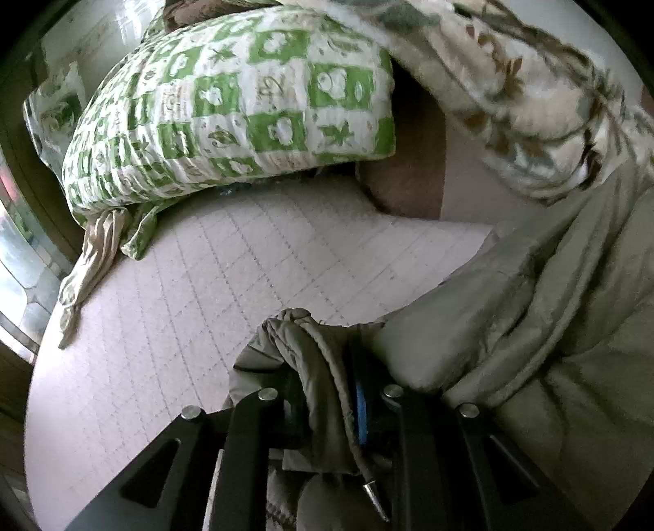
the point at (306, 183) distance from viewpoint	30.0 centimeters
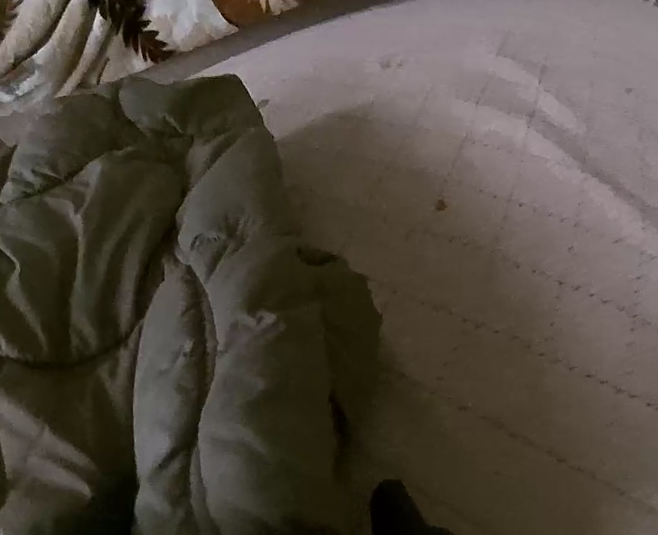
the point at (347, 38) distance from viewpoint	35.4 centimeters
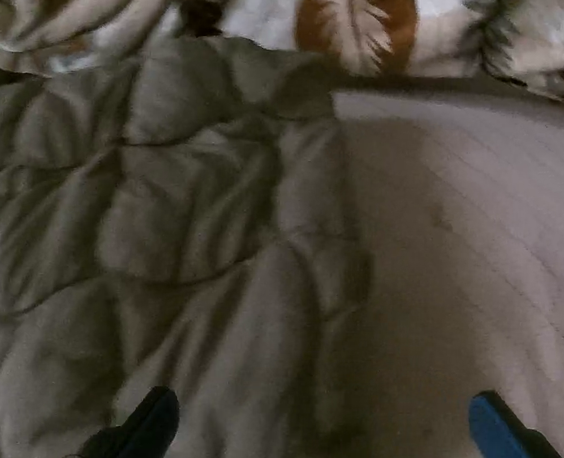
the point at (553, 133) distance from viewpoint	26.9 centimeters
